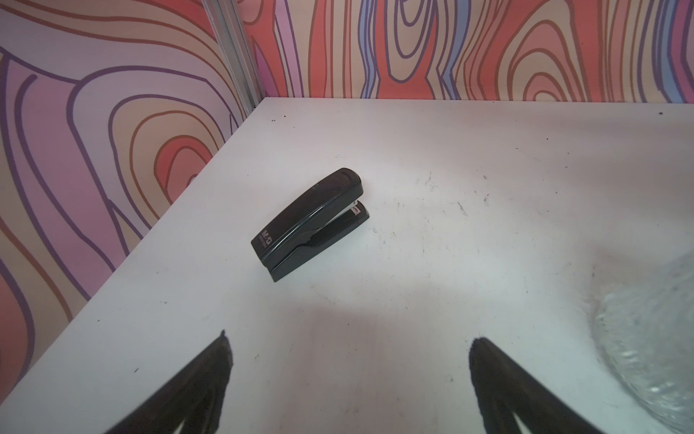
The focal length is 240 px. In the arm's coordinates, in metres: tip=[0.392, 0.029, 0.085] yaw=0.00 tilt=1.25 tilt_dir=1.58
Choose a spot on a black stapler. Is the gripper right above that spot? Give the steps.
Black stapler: at (309, 223)
Spot straight below the gripper: (355, 393)
Error right in the picture ≈ -0.031 m
Error up in the picture ≈ 0.096 m
Picture right, in the arm's axes = (cos(yaw), sin(yaw)) = (cos(0.00), sin(0.00)) = (1.000, 0.000)
Picture up, in the arm's axes = (-sin(yaw), cos(yaw)) = (0.000, 1.000)
Move = error right · picture right + error up · picture up = -0.031 · (1.000, 0.000) + 0.096 · (0.000, 1.000) = (-0.031, 0.096) m
Goal = tip + move = (0.392, 0.029) + (-0.031, 0.096) = (0.361, 0.125) m
Distance to move = √((-0.031)² + 0.096²) = 0.101 m
Lined up (within 0.02 m)? 0.101 ≥ 0.02, so no
